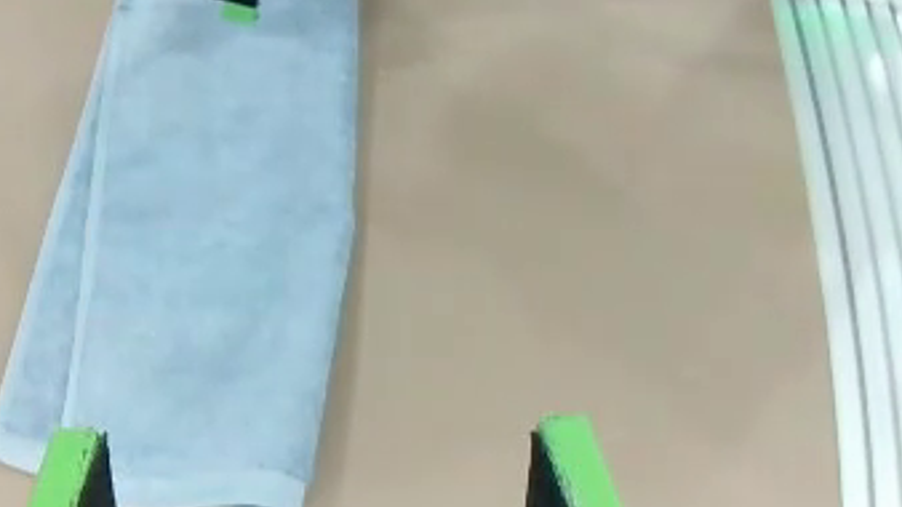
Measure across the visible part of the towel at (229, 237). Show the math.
Physical size ≈ 18.2 cm
Opposite edges: (54, 205), (351, 260)
Size in pixels = √((351 - 54)² + (260 - 205)²) = 302 px
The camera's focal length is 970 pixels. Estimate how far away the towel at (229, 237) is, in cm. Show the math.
Distance from the camera = focal length × physical size / size in pixels = 970 × 18.2 / 302 = 58.5 cm
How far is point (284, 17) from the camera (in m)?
0.636
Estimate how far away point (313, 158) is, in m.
0.588
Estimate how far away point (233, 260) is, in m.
0.558
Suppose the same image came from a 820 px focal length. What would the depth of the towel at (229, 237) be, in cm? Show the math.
Distance from the camera = focal length × physical size / size in pixels = 820 × 18.2 / 302 = 49.4 cm
